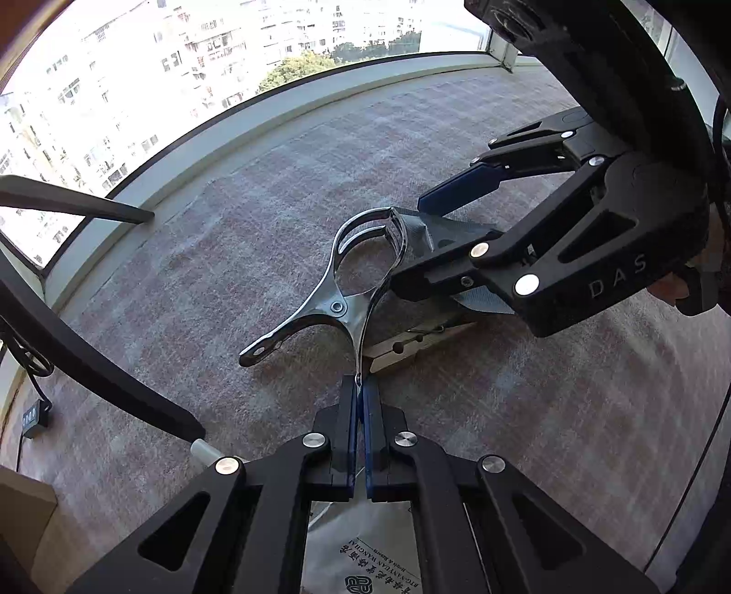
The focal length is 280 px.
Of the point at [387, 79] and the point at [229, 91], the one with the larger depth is the point at [387, 79].
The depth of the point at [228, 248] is 165 millimeters.
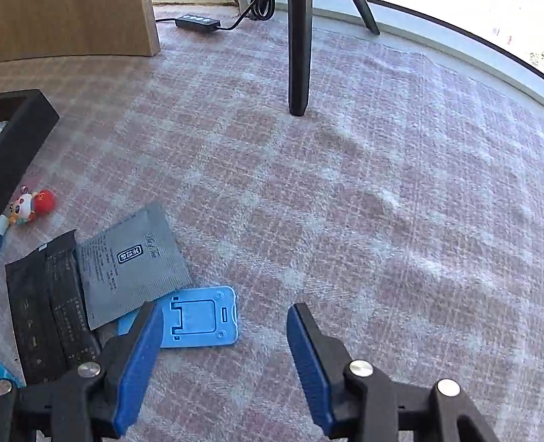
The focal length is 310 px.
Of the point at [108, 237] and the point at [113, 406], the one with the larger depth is the point at [108, 237].
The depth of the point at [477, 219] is 202 millimeters.
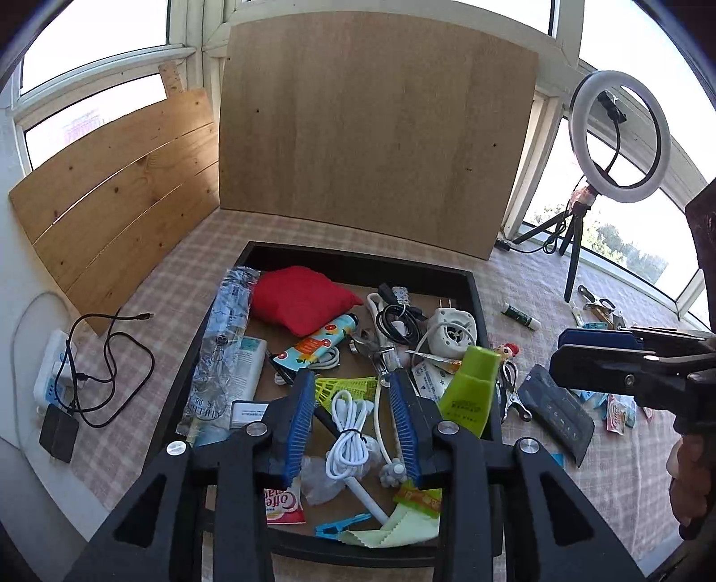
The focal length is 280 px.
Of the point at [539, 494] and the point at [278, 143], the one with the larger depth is the point at [278, 143].
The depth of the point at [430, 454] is 69 millimeters.
